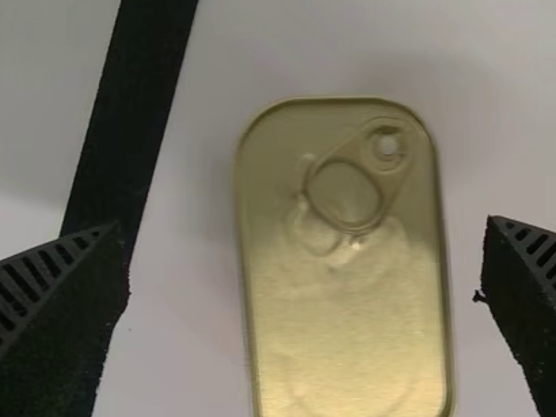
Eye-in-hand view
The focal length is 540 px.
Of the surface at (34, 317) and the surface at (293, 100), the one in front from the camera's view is the surface at (34, 317).
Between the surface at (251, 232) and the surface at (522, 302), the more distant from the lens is the surface at (251, 232).
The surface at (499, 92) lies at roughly 186 mm from the camera.
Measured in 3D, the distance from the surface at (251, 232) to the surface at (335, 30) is 76 mm.
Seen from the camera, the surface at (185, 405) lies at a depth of 182 mm.
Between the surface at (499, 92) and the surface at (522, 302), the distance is 112 mm.
